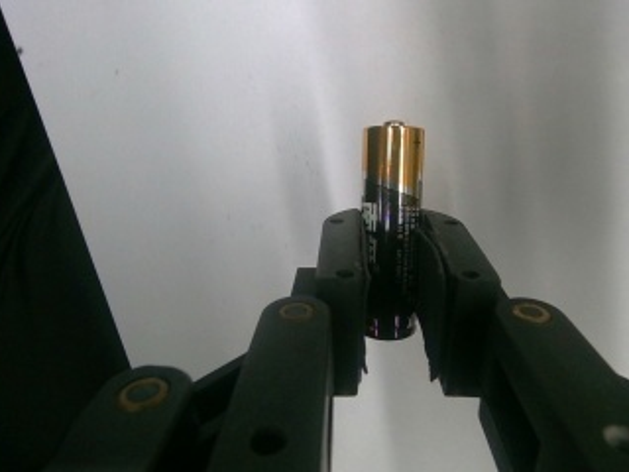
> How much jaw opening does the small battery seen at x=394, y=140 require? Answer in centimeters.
1.1 centimeters
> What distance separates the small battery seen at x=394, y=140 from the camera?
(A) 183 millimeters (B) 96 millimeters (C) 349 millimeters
B
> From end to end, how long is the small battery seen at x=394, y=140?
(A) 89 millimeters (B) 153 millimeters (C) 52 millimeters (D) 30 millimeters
C
